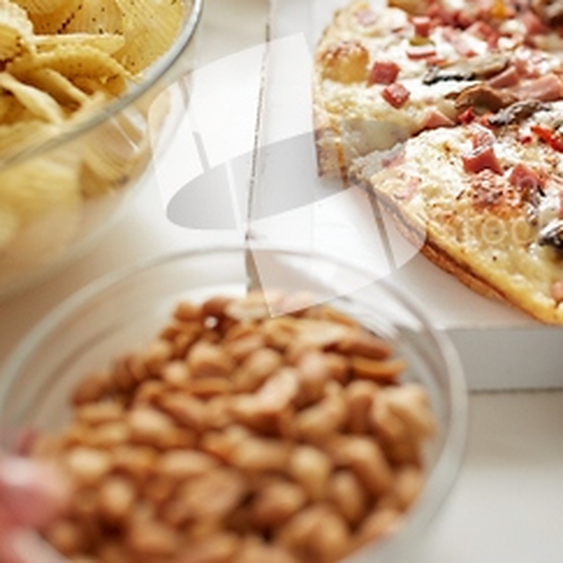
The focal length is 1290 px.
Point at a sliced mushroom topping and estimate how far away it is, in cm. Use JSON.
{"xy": [471, 68], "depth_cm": 55.2}
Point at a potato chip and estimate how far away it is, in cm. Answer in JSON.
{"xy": [144, 3], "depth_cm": 47.3}
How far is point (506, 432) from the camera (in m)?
0.430
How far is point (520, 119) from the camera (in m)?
0.529
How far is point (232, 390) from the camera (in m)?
0.366
